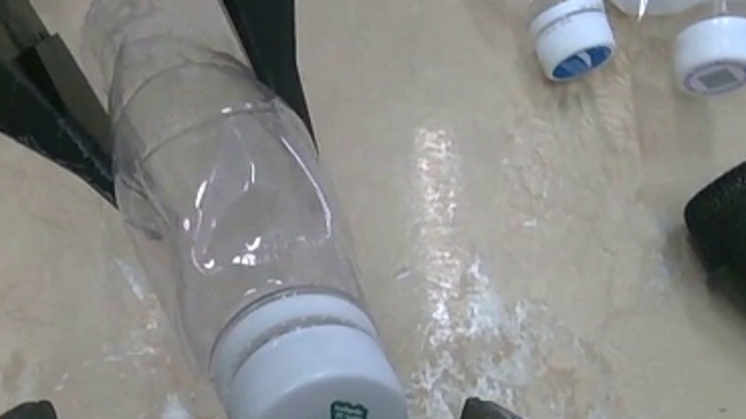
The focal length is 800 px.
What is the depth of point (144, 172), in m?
0.167
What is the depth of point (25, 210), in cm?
36.6
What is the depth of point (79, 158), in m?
0.186
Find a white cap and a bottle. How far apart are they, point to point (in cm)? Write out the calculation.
White cap: pixel (573, 35), depth: about 32.5 cm
Bottle: pixel (228, 206), depth: about 15.4 cm
Difference in the image plane: about 16.6 cm
Depth difference = 32.5 - 15.4 = 17.1 cm
Distance = sqrt(difference in the image plane^2 + depth difference^2) = sqrt(16.6^2 + 17.1^2) = 23.8 cm
